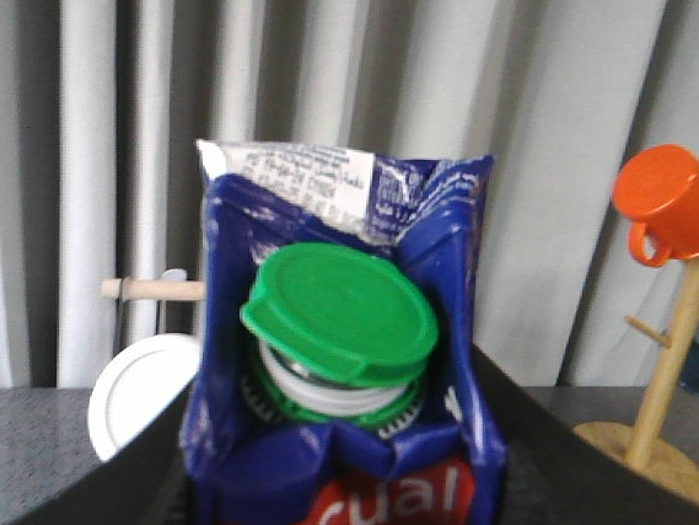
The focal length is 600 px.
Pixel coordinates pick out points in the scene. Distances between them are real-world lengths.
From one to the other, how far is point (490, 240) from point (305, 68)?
0.271m

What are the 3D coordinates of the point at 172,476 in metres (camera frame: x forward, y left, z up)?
(0.074, 0.021, -0.025)

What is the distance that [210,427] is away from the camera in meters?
0.084

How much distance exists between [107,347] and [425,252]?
1.780ft

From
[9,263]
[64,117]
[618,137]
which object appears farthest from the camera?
[618,137]

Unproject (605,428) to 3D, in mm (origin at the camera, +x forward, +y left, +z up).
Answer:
(629, -261, -169)

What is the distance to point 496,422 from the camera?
84 millimetres

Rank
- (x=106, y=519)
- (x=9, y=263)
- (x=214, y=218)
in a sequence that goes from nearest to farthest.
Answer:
(x=106, y=519) < (x=214, y=218) < (x=9, y=263)

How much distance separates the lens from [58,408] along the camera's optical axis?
1.863 ft

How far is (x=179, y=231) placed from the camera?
1.918 feet

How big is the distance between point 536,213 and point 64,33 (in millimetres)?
470

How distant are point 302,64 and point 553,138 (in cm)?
26.4

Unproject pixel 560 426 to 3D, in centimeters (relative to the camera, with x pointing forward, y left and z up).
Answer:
(8.3, -2.8, -2.2)

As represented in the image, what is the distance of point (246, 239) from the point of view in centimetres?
10.9

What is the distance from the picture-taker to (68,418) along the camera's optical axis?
0.557 metres

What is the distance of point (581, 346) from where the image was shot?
71.4 centimetres

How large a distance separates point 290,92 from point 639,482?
1.713 feet

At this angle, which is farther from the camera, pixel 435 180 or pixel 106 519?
pixel 435 180

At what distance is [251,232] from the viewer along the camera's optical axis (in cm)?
11.0

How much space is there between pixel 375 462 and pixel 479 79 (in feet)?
1.635

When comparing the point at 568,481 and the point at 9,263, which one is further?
the point at 9,263

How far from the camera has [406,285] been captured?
103 mm
